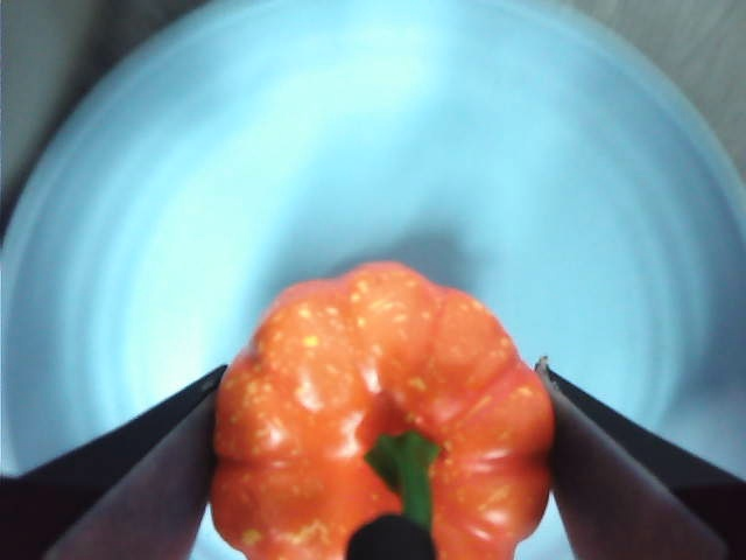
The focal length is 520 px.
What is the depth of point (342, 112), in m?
0.159
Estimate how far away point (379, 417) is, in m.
0.102
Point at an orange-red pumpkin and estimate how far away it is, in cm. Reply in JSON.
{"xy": [373, 398], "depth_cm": 10.3}
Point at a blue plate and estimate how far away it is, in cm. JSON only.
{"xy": [373, 140], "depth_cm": 16.2}
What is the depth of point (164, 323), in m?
0.157
